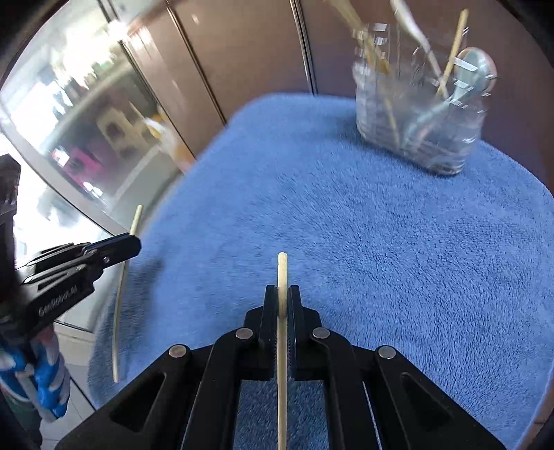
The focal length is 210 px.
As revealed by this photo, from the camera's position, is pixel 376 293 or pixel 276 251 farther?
pixel 276 251

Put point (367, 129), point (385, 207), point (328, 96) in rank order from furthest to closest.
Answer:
point (328, 96)
point (367, 129)
point (385, 207)

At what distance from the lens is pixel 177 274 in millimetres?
188

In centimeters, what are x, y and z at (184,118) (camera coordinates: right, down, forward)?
(-29.7, -35.8, 52.8)

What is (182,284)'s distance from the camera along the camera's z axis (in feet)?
0.596

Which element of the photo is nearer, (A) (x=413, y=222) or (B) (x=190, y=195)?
(A) (x=413, y=222)

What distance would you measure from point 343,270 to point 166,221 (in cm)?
19.9

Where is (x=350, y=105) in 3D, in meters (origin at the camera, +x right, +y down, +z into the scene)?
(0.098, -0.184, 0.250)

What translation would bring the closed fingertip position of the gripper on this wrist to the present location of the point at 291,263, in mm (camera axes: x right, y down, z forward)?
(6, -14, 39)

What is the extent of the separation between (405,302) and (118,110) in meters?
1.926

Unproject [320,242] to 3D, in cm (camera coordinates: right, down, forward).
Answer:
(3.1, 0.5, 17.2)

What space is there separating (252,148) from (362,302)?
210mm

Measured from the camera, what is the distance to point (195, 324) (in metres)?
0.162

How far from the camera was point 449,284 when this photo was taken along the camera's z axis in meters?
0.129

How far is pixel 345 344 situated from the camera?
7.1cm

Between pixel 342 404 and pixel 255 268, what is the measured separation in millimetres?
138

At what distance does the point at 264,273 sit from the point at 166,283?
10.4 centimetres

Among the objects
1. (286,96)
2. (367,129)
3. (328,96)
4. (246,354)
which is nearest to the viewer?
(246,354)

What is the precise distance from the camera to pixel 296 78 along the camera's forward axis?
0.943ft

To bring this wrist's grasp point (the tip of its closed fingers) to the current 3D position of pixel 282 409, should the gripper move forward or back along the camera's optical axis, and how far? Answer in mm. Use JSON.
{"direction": "back", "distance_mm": 31}

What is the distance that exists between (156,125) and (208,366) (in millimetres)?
823

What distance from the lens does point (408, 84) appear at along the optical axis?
0.420ft

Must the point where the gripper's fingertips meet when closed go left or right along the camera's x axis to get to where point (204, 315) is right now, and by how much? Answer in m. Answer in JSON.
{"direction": "left", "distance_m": 0.066}

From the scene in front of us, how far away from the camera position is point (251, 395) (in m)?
0.126

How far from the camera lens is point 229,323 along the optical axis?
0.513ft

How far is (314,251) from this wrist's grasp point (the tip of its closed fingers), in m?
0.053

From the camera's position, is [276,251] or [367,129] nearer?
[276,251]
